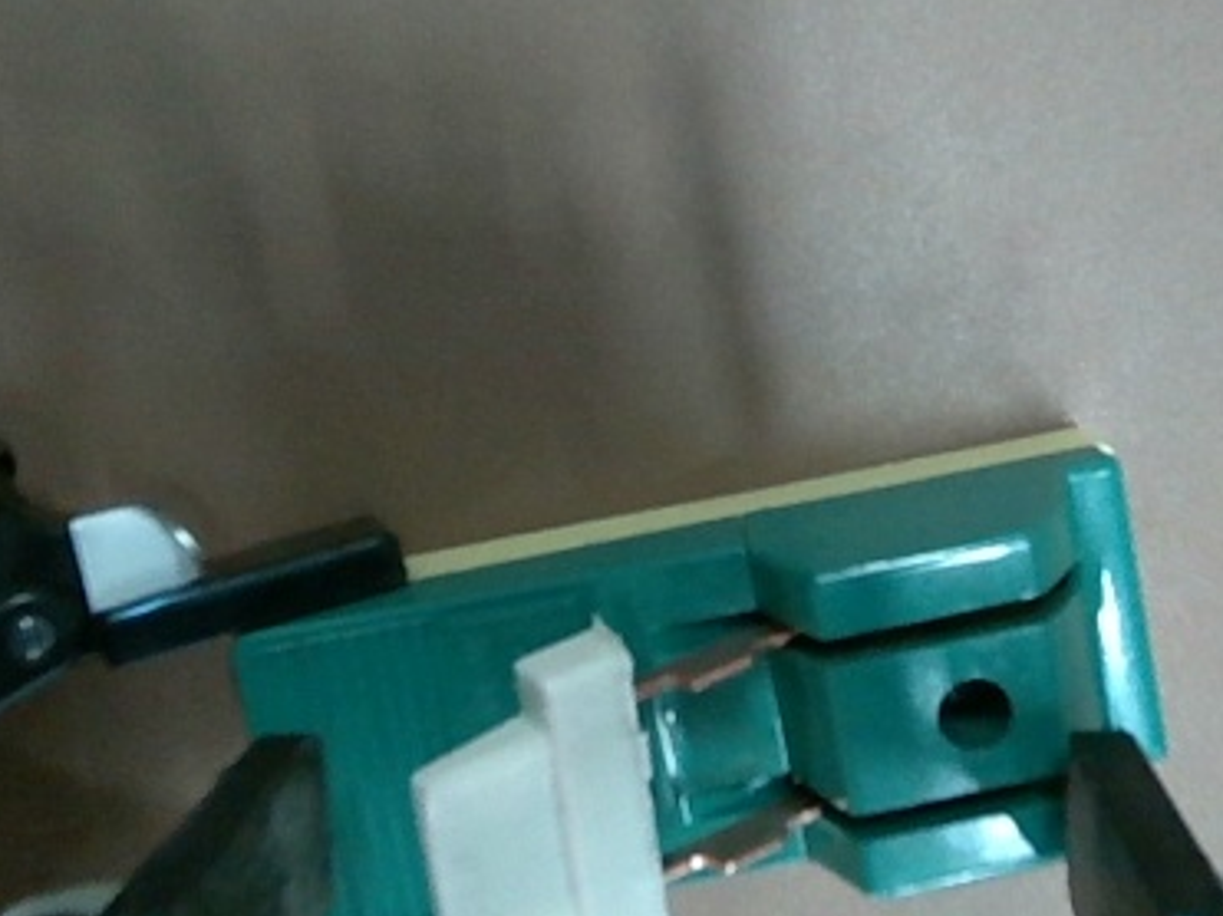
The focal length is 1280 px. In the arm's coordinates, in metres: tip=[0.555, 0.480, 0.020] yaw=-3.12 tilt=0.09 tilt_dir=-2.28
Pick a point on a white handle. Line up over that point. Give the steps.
White handle: at (538, 808)
Where the gripper would land: (692, 778)
Offset right in the picture: about -0.017 m
Offset up in the picture: about 0.007 m (measured in the arm's xy plane; from this camera angle, the point appears below the landing spot)
Picture right, in the arm's axes = (cos(yaw), sin(yaw)) = (cos(-3.12), sin(-3.12)) = (-1.000, -0.022)
Picture up, in the arm's axes = (-sin(yaw), cos(yaw)) = (0.022, -1.000)
Move = offset right * picture right + offset up * picture up = -0.017 * (-1.000, -0.022) + 0.007 * (0.022, -1.000) = (0.017, -0.007) m
Target = tip + move = (0.555, 0.480) + (0.017, -0.007) = (0.572, 0.473) m
Length of the move = sqrt(0.017^2 + (-0.007)^2) = 0.018 m
Already lined up (within 0.02 m)? 0.018 < 0.02, so yes
